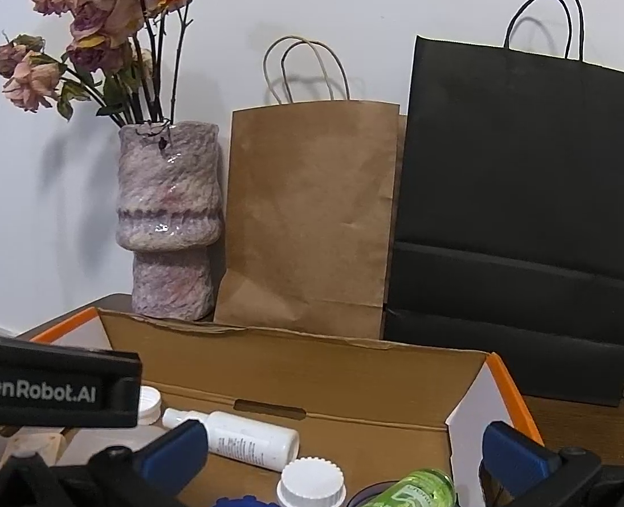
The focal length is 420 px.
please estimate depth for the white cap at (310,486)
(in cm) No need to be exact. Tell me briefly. Maybe 21 centimetres.
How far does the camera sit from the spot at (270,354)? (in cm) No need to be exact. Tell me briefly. I'd say 31 centimetres.
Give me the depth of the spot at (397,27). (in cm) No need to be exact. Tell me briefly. I'd say 45 centimetres.
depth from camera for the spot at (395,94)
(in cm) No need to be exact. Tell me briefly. The camera is 47 centimetres from the spot at (395,94).
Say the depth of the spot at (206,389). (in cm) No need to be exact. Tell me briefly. Its depth is about 33 centimetres.
